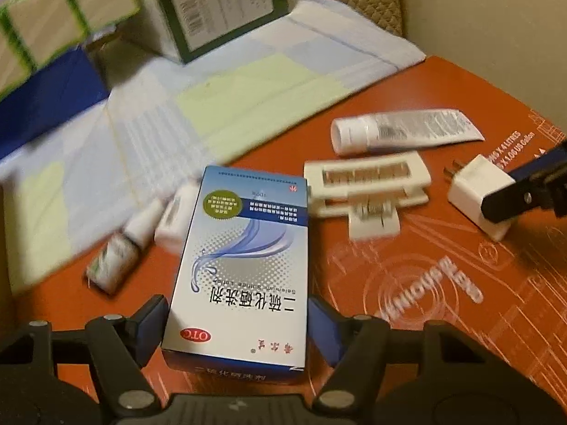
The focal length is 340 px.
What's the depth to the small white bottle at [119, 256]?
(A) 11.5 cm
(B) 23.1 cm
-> B
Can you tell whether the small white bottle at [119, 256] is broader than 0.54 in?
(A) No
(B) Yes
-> B
